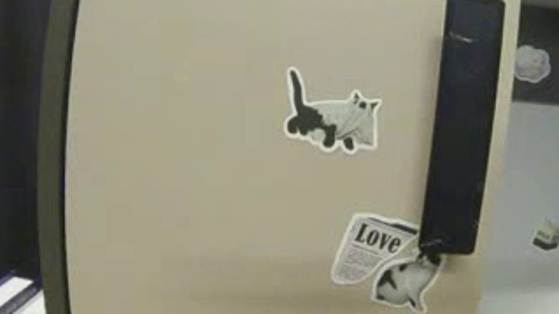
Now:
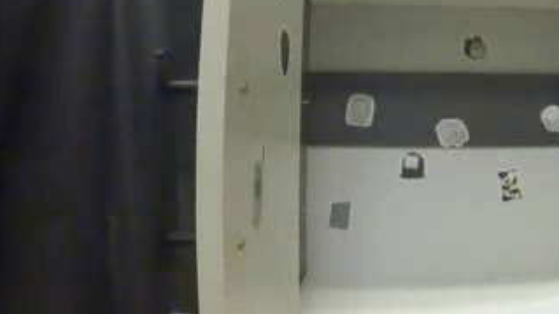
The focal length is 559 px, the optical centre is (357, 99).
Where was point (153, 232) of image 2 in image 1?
[13, 180]
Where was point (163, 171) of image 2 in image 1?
[34, 100]
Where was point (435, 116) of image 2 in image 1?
hidden
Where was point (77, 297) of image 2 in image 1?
out of view
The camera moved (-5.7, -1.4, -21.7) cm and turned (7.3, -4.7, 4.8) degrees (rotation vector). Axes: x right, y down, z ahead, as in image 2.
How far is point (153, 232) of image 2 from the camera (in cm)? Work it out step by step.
Same point in image 1: (13, 180)
Lens distortion: too large to triangulate
Depth by eye ≈ 97.6 cm
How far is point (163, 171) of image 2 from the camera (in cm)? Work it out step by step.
Same point in image 1: (34, 100)
Lens distortion: too large to triangulate
Depth by eye ≈ 99.2 cm
